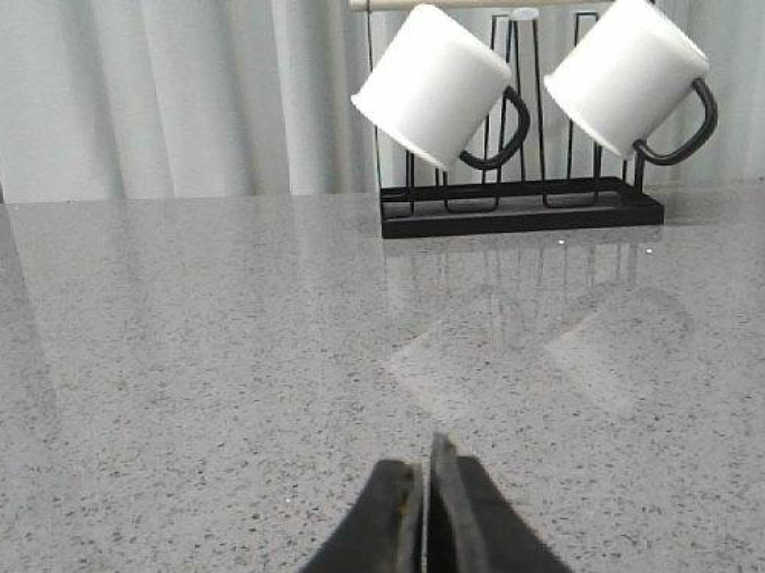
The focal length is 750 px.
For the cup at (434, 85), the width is 8.6 cm.
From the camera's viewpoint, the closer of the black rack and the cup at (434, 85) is the cup.
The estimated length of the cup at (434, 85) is 12.3 cm.
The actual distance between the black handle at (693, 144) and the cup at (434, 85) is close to 19.2 cm.
